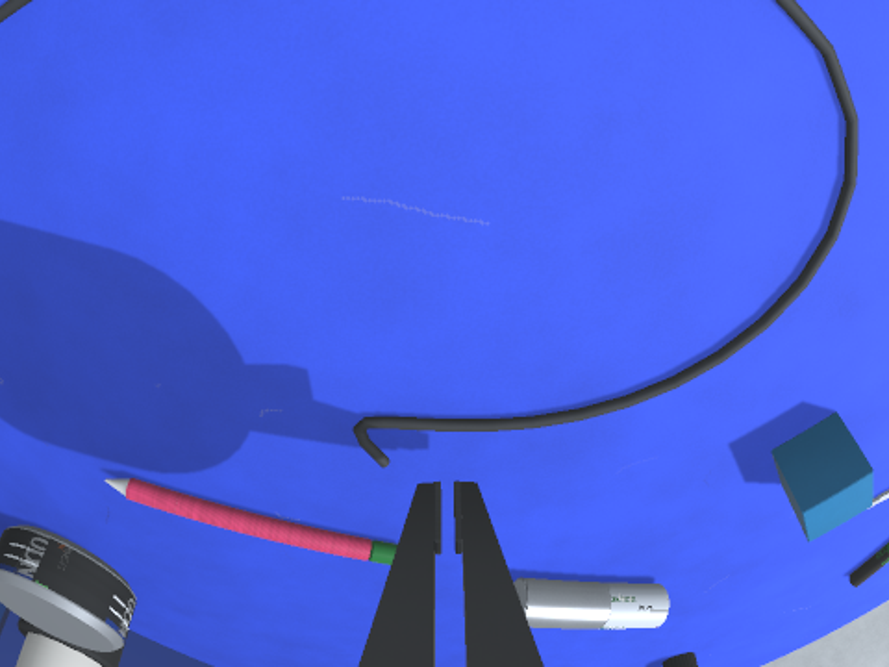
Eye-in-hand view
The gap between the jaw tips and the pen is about 3.0 in.
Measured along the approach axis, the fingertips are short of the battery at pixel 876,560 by 0.4 in.
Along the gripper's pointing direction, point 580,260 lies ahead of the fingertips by 0.5 in.
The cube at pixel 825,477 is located 4.8 in from the end effector's fingertips.
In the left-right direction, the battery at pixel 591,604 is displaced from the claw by 2.3 in to the right.
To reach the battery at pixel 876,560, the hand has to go right.
